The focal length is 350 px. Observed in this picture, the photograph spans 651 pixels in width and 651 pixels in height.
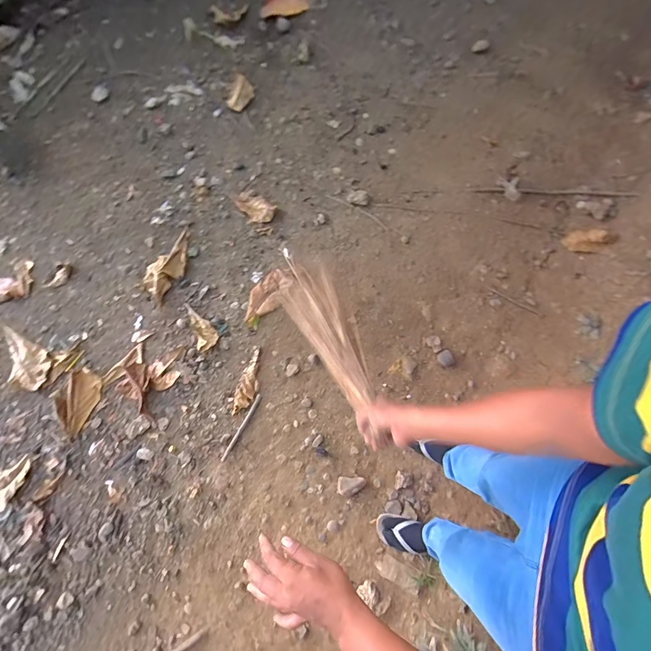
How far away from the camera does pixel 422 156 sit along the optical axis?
1.395 meters

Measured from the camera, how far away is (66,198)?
1384 millimetres

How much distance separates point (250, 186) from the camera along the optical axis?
138.3cm

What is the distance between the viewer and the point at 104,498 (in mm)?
1129

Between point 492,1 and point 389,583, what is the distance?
224.8 centimetres

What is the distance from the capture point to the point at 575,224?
1338 mm

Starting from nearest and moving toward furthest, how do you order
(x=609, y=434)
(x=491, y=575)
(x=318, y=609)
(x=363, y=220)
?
1. (x=609, y=434)
2. (x=318, y=609)
3. (x=491, y=575)
4. (x=363, y=220)

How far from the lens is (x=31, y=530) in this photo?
108.1 centimetres

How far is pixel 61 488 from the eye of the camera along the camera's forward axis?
1.117 meters

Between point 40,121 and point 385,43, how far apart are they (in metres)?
1.526

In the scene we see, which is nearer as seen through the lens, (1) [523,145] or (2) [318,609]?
(2) [318,609]

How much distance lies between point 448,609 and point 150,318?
131.2cm

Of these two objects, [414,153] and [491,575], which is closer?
[491,575]

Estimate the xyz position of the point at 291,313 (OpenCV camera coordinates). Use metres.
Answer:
(-0.085, -0.030, 0.871)

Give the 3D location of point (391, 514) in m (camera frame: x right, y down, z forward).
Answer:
(0.208, 0.599, 1.099)

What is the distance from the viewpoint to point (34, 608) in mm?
1049

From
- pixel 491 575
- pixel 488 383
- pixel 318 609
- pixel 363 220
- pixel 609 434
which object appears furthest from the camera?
pixel 363 220

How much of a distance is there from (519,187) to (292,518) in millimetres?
1467

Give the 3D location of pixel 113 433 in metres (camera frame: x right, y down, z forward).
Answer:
(-0.711, 0.362, 1.167)

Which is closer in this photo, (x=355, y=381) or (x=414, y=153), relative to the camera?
(x=355, y=381)

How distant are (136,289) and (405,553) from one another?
128.3 centimetres

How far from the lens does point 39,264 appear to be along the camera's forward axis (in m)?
1.321

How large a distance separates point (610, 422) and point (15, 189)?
77.94 inches
